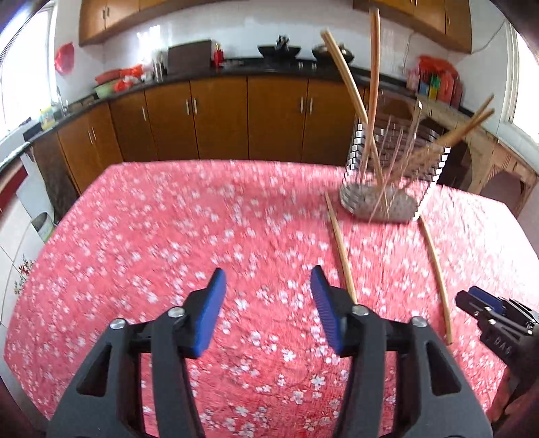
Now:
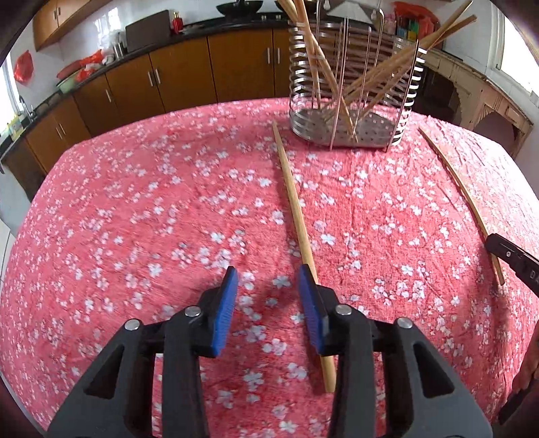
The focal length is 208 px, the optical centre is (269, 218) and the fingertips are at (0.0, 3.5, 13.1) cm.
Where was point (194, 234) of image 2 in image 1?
[274, 281]
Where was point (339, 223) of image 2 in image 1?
[373, 280]
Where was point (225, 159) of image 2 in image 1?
[291, 221]
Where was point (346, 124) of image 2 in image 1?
[381, 202]
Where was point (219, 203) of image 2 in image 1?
[291, 258]
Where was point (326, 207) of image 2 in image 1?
[365, 269]
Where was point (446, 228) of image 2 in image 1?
[444, 285]
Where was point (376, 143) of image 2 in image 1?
[401, 217]
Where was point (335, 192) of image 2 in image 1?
[372, 258]
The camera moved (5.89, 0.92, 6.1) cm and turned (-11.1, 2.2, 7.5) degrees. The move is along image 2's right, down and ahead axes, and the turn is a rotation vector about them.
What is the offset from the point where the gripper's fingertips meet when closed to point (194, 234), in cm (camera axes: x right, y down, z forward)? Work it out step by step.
In image 1: (274, 281)
Lens distortion: small
Without the rotation = (274, 281) rotated by (11.1, -2.2, -7.5) degrees = (271, 238)
Parallax in x = 271 − 194 = 77 px
Pixels from centre = 271 − 269 = 2 px
Depth = (focal length × move right − pixels from centre × move ahead) ÷ parallax = (208 × 5.89 − 2 × 6.1) ÷ 77 = (1225.12 − 12.2) ÷ 77 = 1212.92 ÷ 77 = 15.8 cm
Right of the camera ≈ -6.0 cm
Down from the camera ≈ 1.3 cm
Offset = (right, down, depth) − fingertips = (-6.0, 1.3, 15.8) − (0.0, 3.5, 13.1) = (-6.0, -2.2, 2.7) cm
Would the fingertips close on that exact spot? no
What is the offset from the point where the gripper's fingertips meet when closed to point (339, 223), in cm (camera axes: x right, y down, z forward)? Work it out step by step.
In image 1: (373, 280)
Lens distortion: too large to triangulate
Estimated depth ≈ 15.2 cm
Right of the camera ≈ 5.4 cm
Down from the camera ≈ 0.4 cm
Offset = (right, down, depth) − fingertips = (5.4, 0.4, 15.2) − (0.0, 3.5, 13.1) = (5.4, -3.1, 2.1) cm
Would the fingertips close on that exact spot? no
